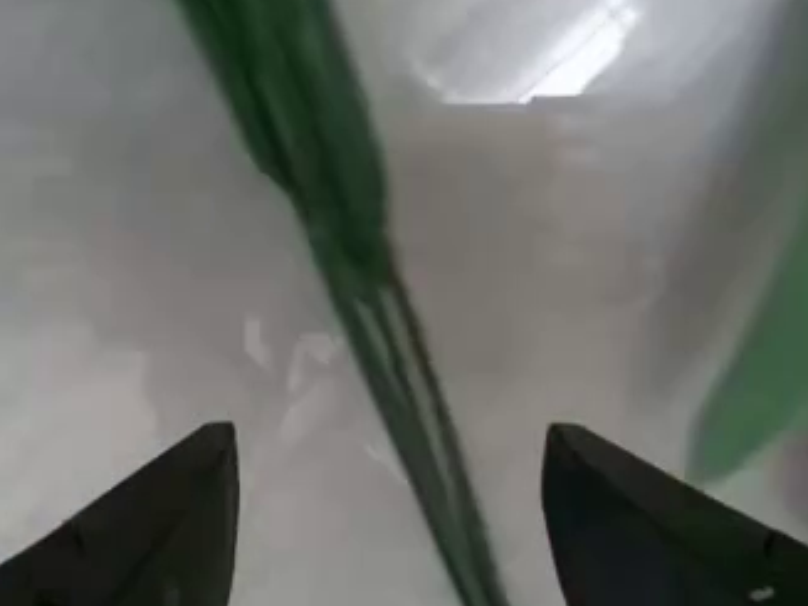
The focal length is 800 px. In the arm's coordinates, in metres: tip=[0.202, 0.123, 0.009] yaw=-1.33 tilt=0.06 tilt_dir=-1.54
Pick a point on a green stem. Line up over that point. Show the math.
Green stem: at (359, 300)
Spot straight below the gripper: (384, 415)
Error right in the image: about -0.005 m
Error up in the image: about 0.019 m
Image right, in the arm's axes = (cos(yaw), sin(yaw)) = (cos(-1.33), sin(-1.33)) = (0.238, -0.971)
Image up, in the arm's axes = (-sin(yaw), cos(yaw)) = (0.971, 0.238)
Move = error right * image right + error up * image up = -0.005 * (0.238, -0.971) + 0.019 * (0.971, 0.238) = (0.017, 0.009) m
Target = tip + move = (0.202, 0.123) + (0.017, 0.009) = (0.219, 0.132) m
Length of the move = sqrt(0.017^2 + 0.009^2) = 0.019 m
Lined up already (within 0.02 m)? 0.019 < 0.02, so yes
